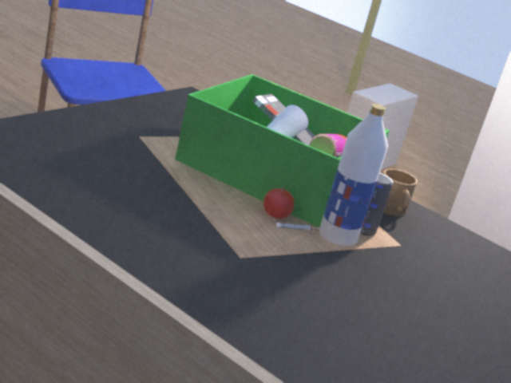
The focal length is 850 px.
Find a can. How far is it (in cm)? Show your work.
Pixel: (377, 206)
Edges: (367, 235), (386, 177)
Size in pixels = sqrt((386 - 367)^2 + (235 - 177)^2) = 61 px
Physical size ≈ 13.8 cm
Depth = focal length * physical size / size in pixels = 850 * 13.8 / 61 = 192.3 cm
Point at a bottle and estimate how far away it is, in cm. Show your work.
Pixel: (355, 179)
Edges: (335, 243), (379, 105)
Size in pixels = sqrt((379 - 335)^2 + (243 - 105)^2) = 145 px
Physical size ≈ 31.7 cm
Depth = focal length * physical size / size in pixels = 850 * 31.7 / 145 = 185.8 cm
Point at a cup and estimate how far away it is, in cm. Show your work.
Pixel: (290, 121)
Edges: (280, 114), (298, 132)
Size in pixels = sqrt((298 - 280)^2 + (132 - 114)^2) = 25 px
Physical size ≈ 6.1 cm
Depth = focal length * physical size / size in pixels = 850 * 6.1 / 25 = 207.4 cm
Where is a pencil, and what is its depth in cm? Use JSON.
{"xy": [295, 227], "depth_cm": 185.2}
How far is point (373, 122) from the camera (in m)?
1.745
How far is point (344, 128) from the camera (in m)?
2.119
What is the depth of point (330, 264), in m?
1.755
